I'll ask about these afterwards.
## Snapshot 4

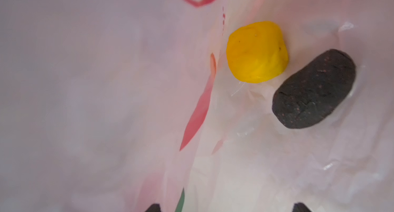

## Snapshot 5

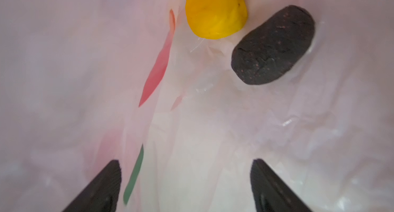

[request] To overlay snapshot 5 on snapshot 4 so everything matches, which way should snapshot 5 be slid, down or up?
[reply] Down.
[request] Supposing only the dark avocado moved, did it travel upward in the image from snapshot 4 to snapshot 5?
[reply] Yes.
